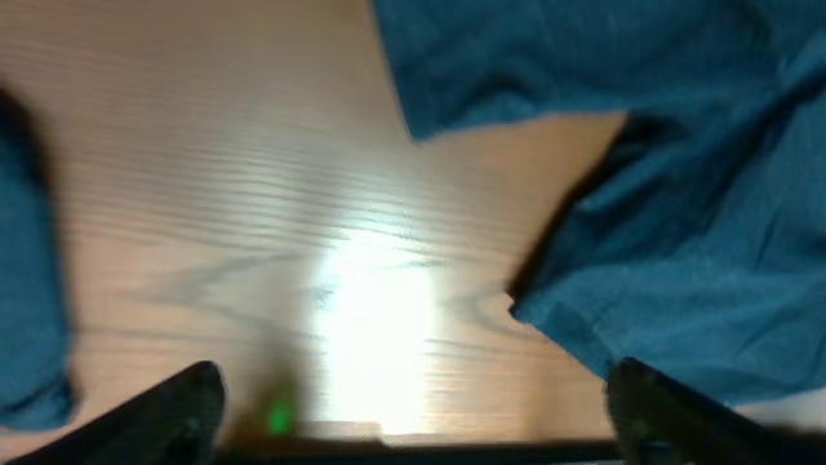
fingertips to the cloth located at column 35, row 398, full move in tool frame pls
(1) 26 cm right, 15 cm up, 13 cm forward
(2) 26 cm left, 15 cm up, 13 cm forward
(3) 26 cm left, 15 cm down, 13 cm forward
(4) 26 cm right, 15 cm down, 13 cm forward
(3) 26 cm left, 15 cm down, 13 cm forward
